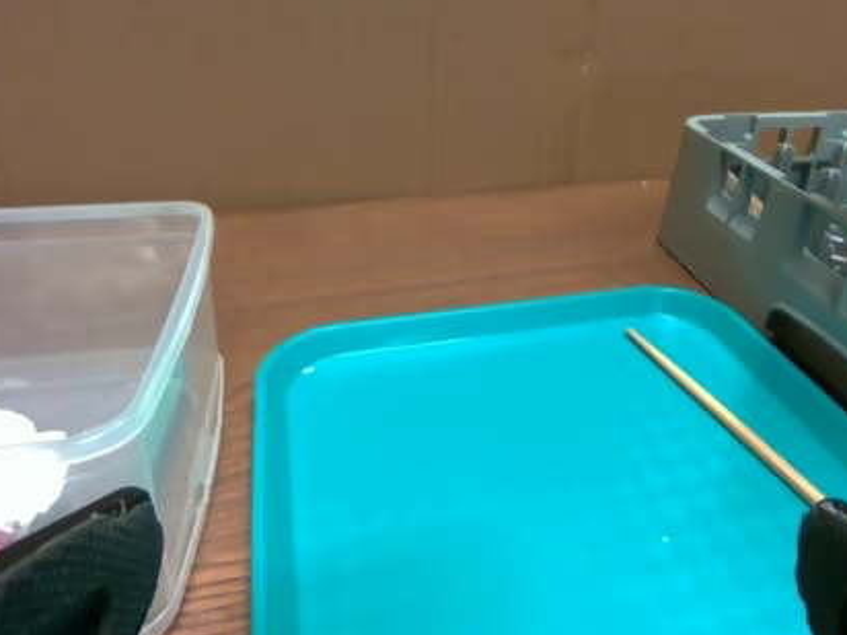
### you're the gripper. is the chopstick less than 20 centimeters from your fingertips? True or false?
false

